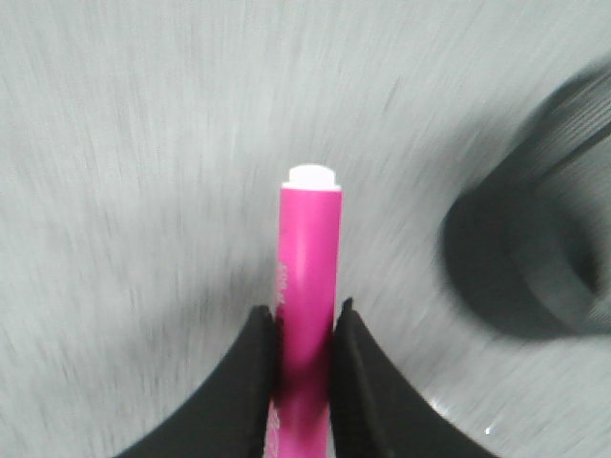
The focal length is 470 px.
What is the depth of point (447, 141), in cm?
26.3
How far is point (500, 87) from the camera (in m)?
0.27
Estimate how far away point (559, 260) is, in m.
0.16
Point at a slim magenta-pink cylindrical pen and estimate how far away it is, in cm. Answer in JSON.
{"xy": [310, 196], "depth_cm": 10.9}
